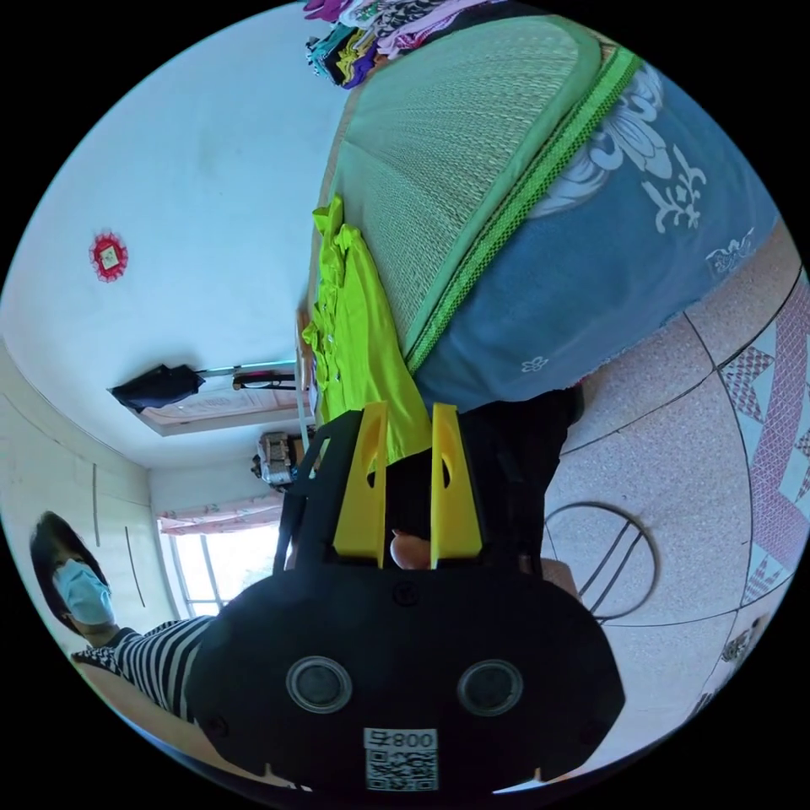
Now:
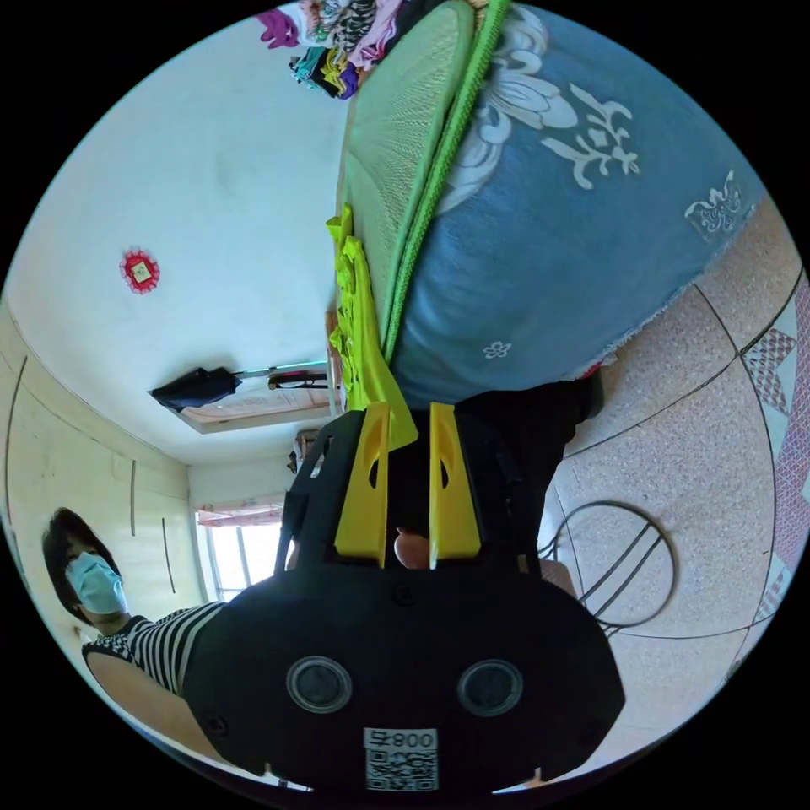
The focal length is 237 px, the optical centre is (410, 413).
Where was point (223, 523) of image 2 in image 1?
[186, 531]
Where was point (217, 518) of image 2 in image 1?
[180, 526]
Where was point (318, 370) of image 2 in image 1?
[285, 371]
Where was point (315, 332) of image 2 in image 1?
[286, 330]
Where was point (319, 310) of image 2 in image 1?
[291, 307]
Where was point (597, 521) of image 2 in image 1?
[577, 521]
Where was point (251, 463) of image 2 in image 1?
[214, 467]
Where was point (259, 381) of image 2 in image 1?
[223, 381]
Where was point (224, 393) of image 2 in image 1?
[187, 393]
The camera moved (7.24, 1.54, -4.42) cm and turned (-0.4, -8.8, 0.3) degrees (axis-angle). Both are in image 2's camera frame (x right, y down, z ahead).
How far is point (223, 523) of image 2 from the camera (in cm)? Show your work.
In image 1: (186, 531)
Lens distortion: too large to triangulate
Estimated depth ~ 371.9 cm
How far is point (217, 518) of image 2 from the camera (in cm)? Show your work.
In image 1: (180, 526)
Lens distortion: too large to triangulate
Estimated depth ~ 375.8 cm
